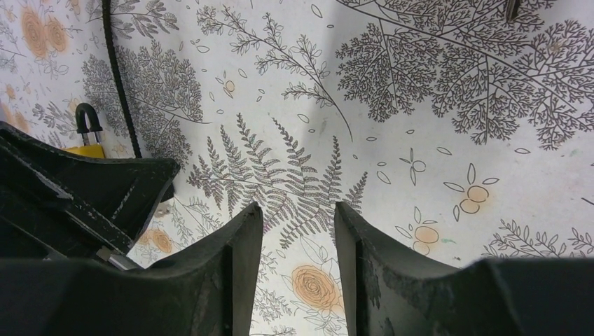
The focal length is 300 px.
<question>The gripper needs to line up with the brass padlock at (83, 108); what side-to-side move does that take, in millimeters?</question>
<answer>Close to 204 mm left.</answer>
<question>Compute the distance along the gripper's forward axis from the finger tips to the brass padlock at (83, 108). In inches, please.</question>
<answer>About 5.7 in along the axis.</answer>
